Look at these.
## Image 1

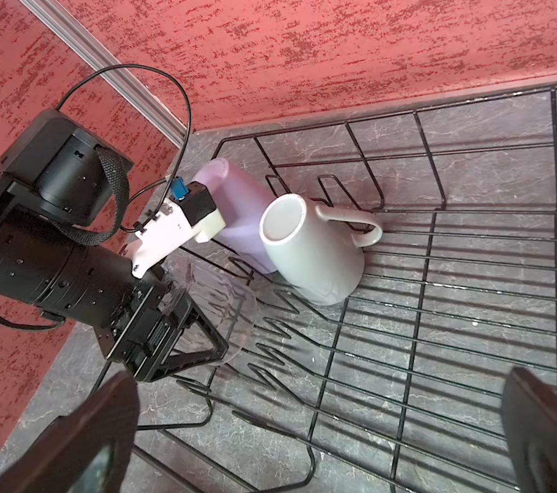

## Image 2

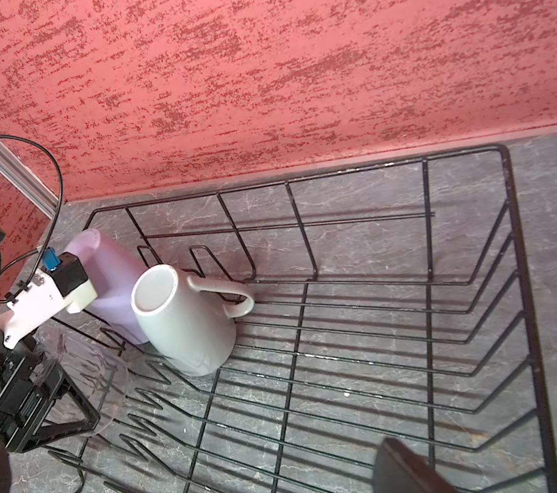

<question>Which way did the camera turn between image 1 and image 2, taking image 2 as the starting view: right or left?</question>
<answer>left</answer>
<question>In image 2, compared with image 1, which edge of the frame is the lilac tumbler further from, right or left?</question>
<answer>right</answer>
